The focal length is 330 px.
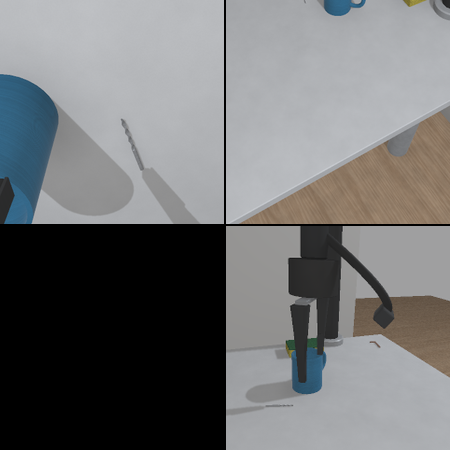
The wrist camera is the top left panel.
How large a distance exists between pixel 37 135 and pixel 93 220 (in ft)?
0.484

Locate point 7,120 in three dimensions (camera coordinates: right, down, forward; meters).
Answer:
(-0.058, 0.005, 0.193)

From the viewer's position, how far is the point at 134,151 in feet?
0.850

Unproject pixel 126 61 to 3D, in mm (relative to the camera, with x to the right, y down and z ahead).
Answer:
(10, -33, 217)

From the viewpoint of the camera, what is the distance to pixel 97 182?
0.941 feet

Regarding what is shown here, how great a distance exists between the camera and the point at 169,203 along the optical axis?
11.82 inches

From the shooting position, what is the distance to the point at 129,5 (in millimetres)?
195

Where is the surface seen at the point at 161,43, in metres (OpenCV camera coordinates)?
(0.031, -0.043, 0.208)

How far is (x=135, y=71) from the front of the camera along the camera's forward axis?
8.68 inches

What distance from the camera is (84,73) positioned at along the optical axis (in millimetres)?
224

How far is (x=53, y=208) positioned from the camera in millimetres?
309

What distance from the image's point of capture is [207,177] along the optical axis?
0.279 meters

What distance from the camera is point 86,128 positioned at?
0.825 ft
